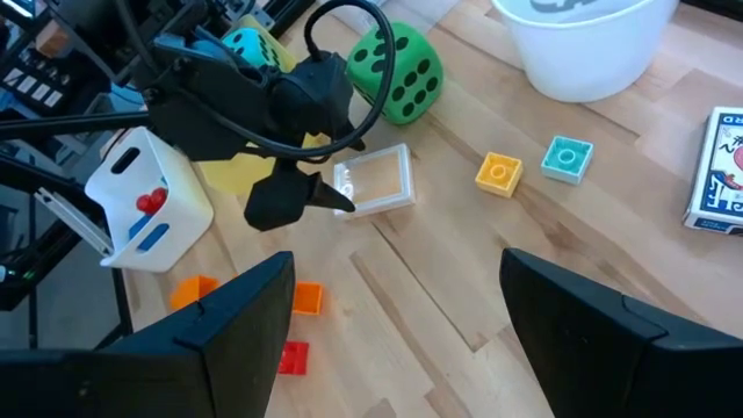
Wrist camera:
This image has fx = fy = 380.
Does nudging the red block at [293, 366] toward the left edge of the picture mean closing in on the green die at [419, 70] sideways? Answer: No.
If this picture were rotated 90 degrees clockwise, which of the yellow block at [502, 168] or the red block at [293, 366] would be further left? Answer: The red block.
If a finger tracing straight across the picture must touch the red block at [293, 366] before the yellow block at [502, 168], does it start from the right or left? Answer: Left.
Is a leftward move in the image the correct choice for getting from the teal block at [565, 161] to the green die at [419, 70]? Answer: Yes.
Does a band rising from the image's bottom edge touch the red block at [293, 366] before it touches the teal block at [565, 161]? Answer: Yes.
A vertical line starts at the photo's centre and slides sideways. To cross the teal block at [565, 161] before reaching a side edge, which way should it slide, right or left? Answer: Right.
